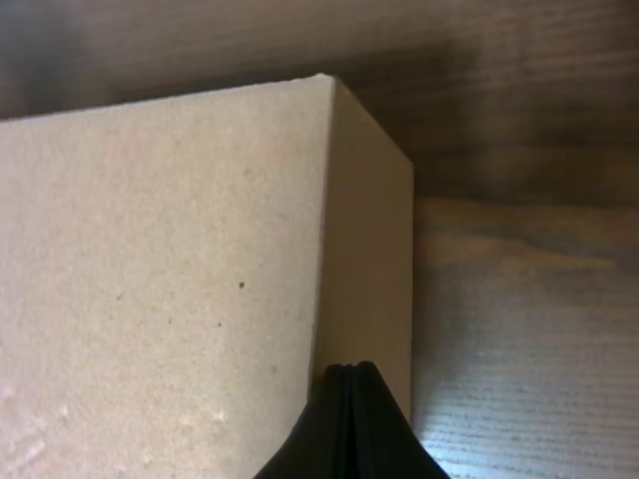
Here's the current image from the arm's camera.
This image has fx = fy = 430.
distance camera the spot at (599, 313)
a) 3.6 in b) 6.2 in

b

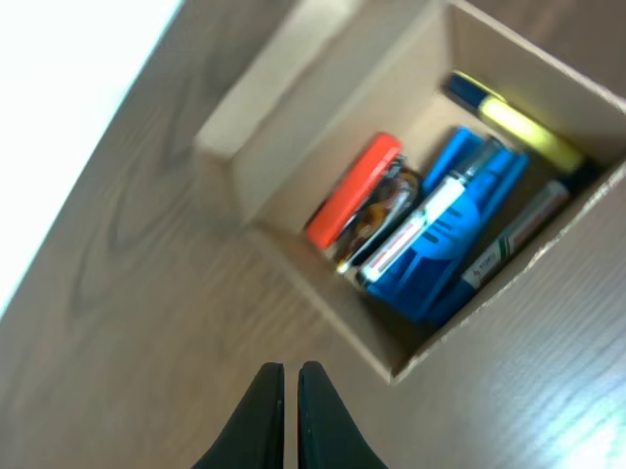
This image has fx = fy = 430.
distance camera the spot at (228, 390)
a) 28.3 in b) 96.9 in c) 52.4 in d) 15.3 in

d

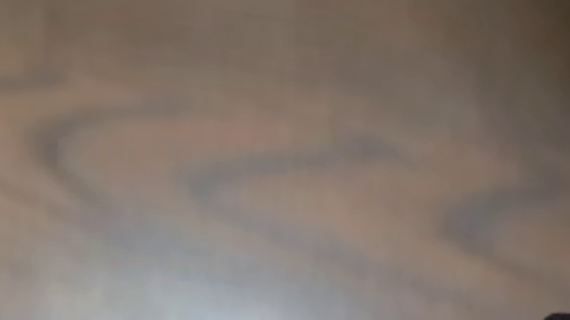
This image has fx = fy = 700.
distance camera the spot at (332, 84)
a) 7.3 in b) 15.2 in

b

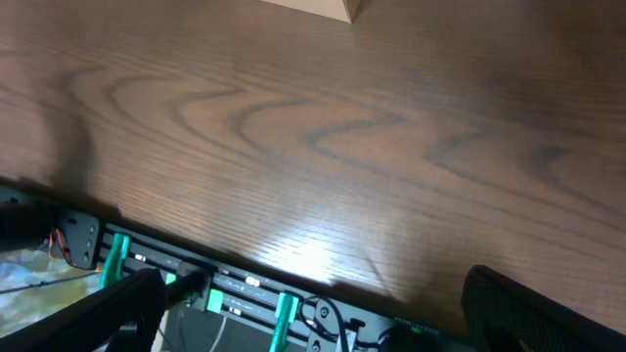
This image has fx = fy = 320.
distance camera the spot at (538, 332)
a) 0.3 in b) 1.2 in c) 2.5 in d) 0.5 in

c

